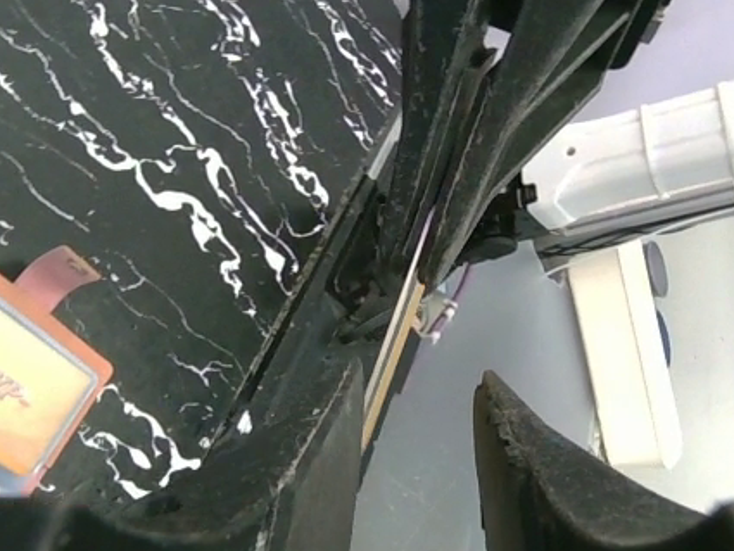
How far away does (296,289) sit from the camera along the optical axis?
48.7 centimetres

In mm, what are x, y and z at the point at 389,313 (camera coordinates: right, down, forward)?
(18, 30, 526)

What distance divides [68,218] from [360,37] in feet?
1.163

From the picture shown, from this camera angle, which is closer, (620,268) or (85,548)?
(85,548)

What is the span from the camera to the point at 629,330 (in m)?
0.880

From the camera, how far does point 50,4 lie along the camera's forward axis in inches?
14.89

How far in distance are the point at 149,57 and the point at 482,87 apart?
0.340 m

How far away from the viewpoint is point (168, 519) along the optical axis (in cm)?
4.0

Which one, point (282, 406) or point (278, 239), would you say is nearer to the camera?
point (282, 406)

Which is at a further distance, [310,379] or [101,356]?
[310,379]

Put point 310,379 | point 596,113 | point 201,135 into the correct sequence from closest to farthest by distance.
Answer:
point 201,135
point 310,379
point 596,113

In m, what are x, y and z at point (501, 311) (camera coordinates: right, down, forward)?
(0.149, 0.040, 0.738)

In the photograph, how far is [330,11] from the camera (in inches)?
23.27

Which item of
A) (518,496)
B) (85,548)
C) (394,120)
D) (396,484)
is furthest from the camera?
(394,120)

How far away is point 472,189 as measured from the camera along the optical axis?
139 millimetres

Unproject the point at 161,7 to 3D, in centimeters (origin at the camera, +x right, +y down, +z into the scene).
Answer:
(-12.9, -16.9, 44.1)

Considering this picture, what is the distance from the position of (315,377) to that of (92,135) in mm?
213

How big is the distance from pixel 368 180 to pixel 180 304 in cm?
23.4

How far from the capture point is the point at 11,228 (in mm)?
336

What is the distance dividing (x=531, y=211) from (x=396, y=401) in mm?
191

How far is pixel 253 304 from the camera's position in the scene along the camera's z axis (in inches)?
17.66

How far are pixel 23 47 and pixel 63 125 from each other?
4.2 centimetres

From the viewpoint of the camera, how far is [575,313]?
0.920 metres
